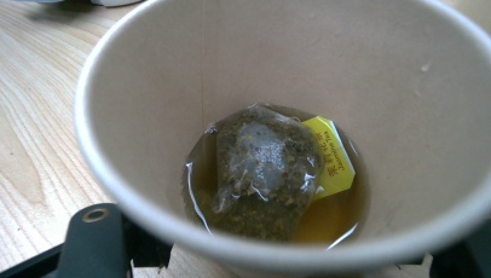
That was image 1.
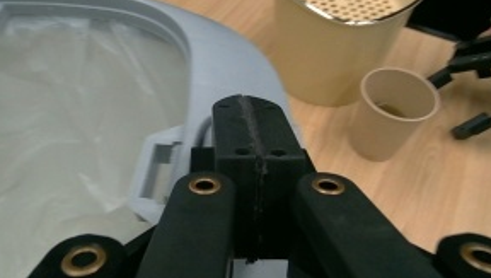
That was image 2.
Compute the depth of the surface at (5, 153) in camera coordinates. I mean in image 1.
14.2 cm
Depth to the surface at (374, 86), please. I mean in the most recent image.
40.9 cm
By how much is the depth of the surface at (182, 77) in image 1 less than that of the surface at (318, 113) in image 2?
40.4 cm
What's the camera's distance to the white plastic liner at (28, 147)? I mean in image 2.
23.7 cm
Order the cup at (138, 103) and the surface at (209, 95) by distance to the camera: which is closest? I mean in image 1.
the cup at (138, 103)
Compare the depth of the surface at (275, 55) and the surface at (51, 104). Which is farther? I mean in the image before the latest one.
the surface at (51, 104)
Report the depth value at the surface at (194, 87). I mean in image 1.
6.6 cm
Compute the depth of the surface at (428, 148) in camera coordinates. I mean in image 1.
4.9 cm
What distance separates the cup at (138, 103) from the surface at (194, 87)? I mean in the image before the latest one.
1.8 cm
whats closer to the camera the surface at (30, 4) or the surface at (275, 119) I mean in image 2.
the surface at (275, 119)
